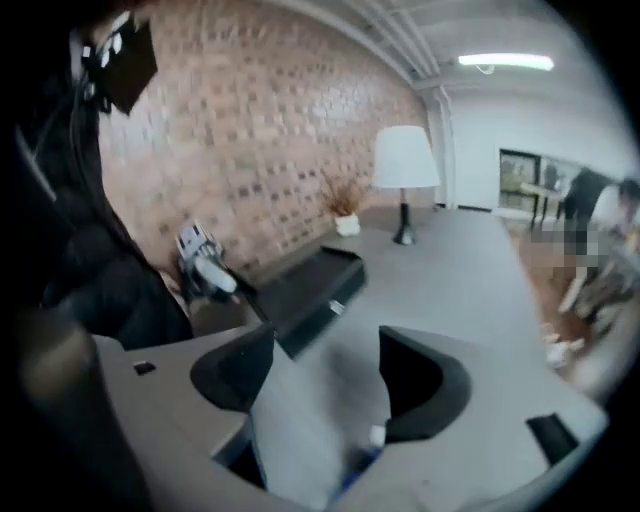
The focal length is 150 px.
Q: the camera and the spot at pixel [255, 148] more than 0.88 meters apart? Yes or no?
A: No
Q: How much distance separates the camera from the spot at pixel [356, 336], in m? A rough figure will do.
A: Around 0.25 meters
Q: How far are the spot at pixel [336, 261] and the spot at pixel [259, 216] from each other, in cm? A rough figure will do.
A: Around 50 centimeters
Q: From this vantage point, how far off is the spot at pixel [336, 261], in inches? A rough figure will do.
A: Around 15 inches
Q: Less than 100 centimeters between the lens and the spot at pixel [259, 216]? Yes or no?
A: Yes
